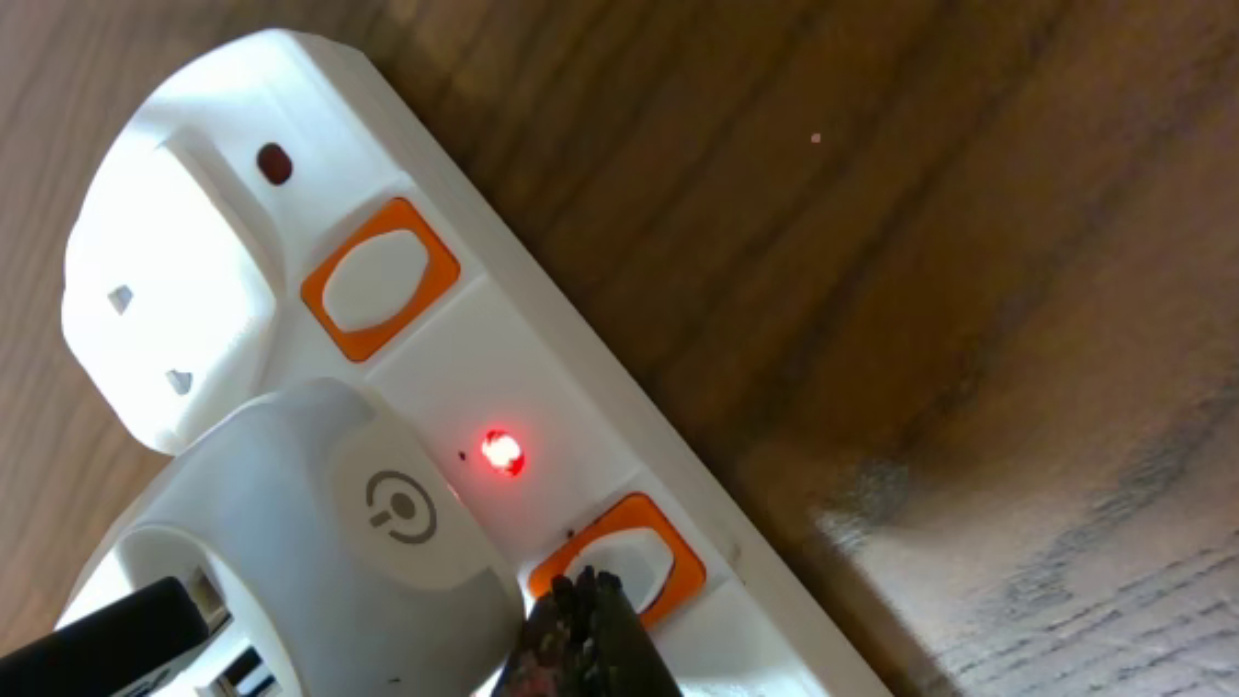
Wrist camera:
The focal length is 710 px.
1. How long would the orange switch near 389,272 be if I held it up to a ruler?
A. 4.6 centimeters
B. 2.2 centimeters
B. 2.2 centimeters
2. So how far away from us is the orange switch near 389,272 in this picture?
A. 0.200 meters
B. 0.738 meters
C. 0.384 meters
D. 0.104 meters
D. 0.104 meters
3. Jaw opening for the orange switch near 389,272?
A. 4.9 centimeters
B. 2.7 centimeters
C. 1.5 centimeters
C. 1.5 centimeters
